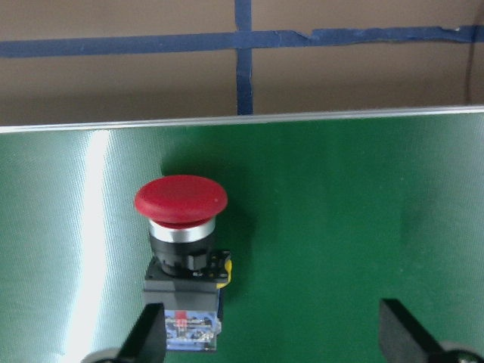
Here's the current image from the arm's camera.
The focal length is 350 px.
I need to point straight at the red-capped button. How much left/right, how much up/down (cm)? No need to be exact. 4 left / 5 up
